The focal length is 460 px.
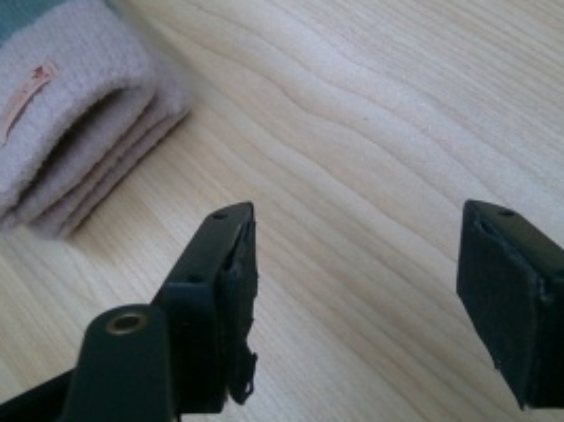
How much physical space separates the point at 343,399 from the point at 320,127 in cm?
9.7

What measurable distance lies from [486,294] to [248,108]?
12.4 cm

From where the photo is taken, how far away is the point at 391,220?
0.16 m

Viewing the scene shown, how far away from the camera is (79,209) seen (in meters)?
0.18

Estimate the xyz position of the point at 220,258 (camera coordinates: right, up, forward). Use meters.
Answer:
(-0.010, -0.008, 0.080)

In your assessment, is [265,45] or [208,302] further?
[265,45]

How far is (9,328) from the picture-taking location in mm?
181

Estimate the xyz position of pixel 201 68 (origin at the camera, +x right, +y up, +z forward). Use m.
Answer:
(-0.033, 0.059, 0.192)

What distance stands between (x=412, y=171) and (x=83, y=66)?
0.380ft

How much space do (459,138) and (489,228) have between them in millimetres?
85

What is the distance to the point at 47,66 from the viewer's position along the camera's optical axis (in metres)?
0.16

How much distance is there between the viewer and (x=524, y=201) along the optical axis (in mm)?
151

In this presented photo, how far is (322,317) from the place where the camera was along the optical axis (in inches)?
6.15

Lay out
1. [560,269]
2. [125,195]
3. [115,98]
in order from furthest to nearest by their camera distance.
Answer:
[125,195], [115,98], [560,269]

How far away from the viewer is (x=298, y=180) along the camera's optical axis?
6.71 inches

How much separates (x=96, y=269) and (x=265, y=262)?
65mm

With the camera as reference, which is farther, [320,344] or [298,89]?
[298,89]

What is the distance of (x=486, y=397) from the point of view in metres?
0.14

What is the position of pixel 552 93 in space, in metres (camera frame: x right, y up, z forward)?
(0.098, 0.043, 0.158)

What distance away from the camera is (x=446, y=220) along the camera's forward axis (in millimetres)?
155

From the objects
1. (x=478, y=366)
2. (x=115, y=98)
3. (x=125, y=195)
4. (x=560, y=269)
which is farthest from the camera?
(x=125, y=195)

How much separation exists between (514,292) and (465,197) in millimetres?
87

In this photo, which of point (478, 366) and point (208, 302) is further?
point (478, 366)
